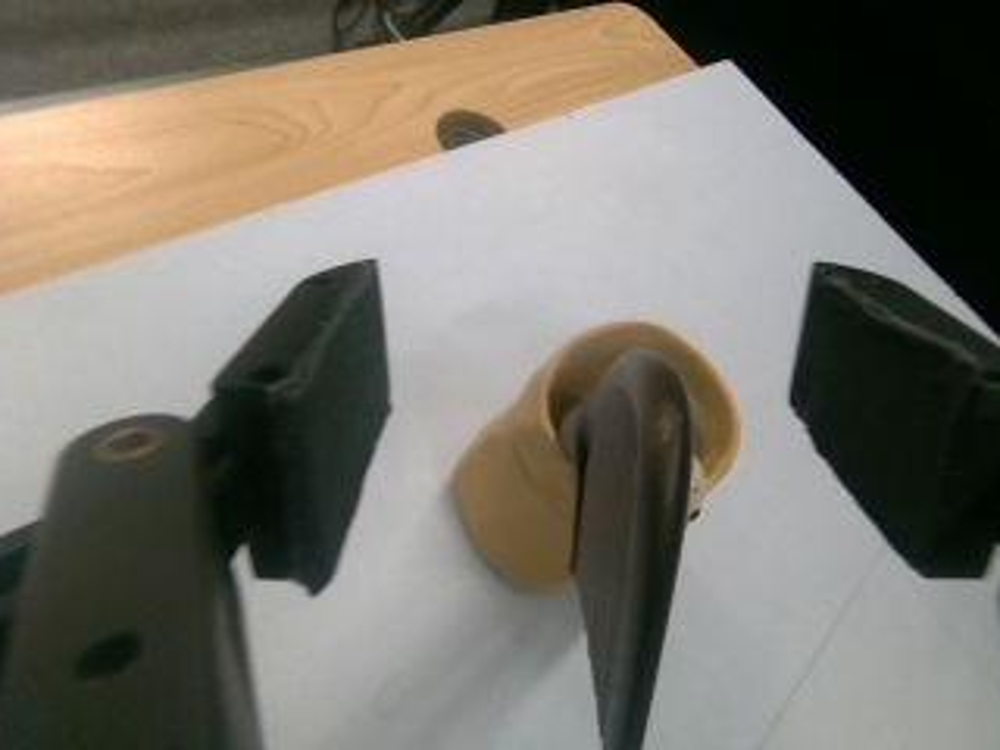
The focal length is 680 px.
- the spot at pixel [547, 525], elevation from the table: 50 millimetres.
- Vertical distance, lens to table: 245 millimetres.
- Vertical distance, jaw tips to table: 164 millimetres.
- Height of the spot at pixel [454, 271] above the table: 0 millimetres.
